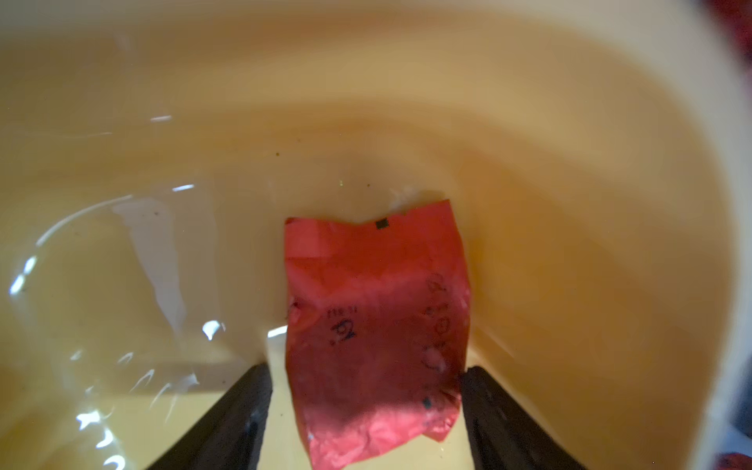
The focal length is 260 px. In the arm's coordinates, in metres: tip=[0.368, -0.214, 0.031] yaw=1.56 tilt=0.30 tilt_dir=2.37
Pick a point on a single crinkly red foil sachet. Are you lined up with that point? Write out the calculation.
Single crinkly red foil sachet: pixel (374, 310)
Spot straight below the gripper: (369, 381)
Gap right in the image ≈ 0.000 m
Gap up in the image ≈ 0.033 m
Image right, in the arm's axes = (cos(yaw), sin(yaw)) = (cos(1.56), sin(1.56)) = (0.011, 1.000)
Image up, in the arm's axes = (-sin(yaw), cos(yaw)) = (-1.000, 0.011)
Move = gap right * image right + gap up * image up = 0.000 * (0.011, 1.000) + 0.033 * (-1.000, 0.011) = (-0.033, 0.000) m
Target = tip + move = (0.368, -0.214) + (-0.033, 0.000) = (0.335, -0.214) m
Distance to move = sqrt((-0.033)^2 + 0.000^2) = 0.033 m
Lined up (within 0.02 m)? 0.033 >= 0.02, so no
